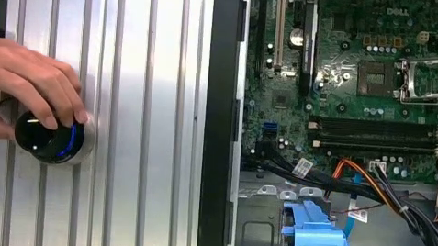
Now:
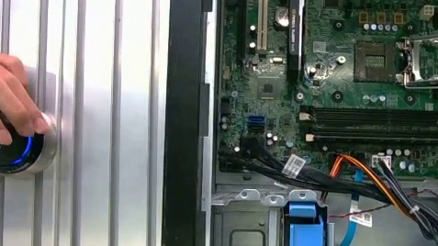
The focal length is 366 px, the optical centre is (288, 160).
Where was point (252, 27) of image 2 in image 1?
[270, 45]
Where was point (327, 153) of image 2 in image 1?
[330, 158]
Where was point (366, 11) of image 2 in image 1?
[370, 34]
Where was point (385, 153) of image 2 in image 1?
[381, 160]
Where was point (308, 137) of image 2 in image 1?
[314, 143]
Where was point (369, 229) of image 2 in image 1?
[365, 225]
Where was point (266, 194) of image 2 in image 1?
[280, 190]
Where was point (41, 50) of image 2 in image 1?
[83, 56]
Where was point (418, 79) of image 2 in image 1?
[412, 96]
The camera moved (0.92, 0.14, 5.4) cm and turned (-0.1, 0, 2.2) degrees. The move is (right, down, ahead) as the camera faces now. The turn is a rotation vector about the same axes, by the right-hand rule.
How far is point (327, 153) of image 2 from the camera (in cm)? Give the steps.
In image 1: (330, 158)
Lens distortion: small
Corrected for the turn = (330, 158) rotated by (0.1, 0, -2.2) degrees = (330, 156)
Disparity in x = 330 - 327 = 3 px, too small to triangulate
Estimated depth ≈ 36.8 cm
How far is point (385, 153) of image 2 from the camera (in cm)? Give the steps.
In image 1: (381, 160)
Lens distortion: small
Corrected for the turn = (381, 160) rotated by (0.1, 0, -2.2) degrees = (381, 156)
Disparity in x = 381 - 385 = -4 px, too small to triangulate
Estimated depth ≈ 36.3 cm
